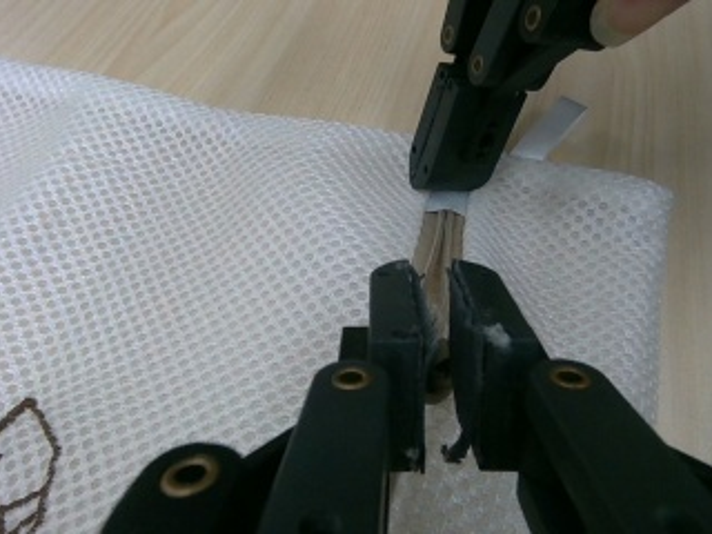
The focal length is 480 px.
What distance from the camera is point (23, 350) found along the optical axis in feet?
0.493

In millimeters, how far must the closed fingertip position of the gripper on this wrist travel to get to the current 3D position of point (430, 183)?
55

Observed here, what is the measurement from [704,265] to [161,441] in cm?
17.1

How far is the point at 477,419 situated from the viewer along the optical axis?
0.244 ft

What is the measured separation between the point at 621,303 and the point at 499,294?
0.239 feet

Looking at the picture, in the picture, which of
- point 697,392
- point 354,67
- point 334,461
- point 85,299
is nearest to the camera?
point 334,461

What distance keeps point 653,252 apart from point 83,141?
0.664ft

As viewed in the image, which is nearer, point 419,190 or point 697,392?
point 697,392

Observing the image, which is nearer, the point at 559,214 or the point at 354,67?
the point at 559,214

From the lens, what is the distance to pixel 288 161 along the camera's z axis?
174 mm

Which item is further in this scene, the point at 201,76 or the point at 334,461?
the point at 201,76

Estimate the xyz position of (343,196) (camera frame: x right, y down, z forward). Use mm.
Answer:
(-4, -24, 163)

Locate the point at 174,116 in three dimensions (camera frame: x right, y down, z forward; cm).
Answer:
(-7.0, -5.8, 19.3)

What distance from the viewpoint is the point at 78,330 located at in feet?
0.500

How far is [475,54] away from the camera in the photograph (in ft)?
0.409

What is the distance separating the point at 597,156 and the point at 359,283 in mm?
102

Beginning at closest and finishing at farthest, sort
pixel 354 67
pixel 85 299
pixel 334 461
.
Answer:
pixel 334 461, pixel 85 299, pixel 354 67

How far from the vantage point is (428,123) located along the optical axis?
0.489 feet

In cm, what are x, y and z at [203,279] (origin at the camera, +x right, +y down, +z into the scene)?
(-4.8, 0.4, 15.7)

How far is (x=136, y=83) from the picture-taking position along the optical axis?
0.212m

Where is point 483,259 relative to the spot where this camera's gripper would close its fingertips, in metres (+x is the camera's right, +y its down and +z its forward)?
(0.021, -0.010, 0.034)

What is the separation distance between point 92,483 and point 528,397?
0.117 m

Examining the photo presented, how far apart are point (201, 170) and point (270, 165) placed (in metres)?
0.026

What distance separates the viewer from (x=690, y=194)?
0.161 m

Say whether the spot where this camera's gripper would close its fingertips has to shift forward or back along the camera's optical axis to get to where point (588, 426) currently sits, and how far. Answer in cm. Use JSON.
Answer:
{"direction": "back", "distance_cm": 5.6}

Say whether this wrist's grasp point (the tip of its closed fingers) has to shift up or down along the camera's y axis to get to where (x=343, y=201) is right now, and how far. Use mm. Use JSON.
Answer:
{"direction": "up", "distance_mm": 29}

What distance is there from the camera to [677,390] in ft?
0.423
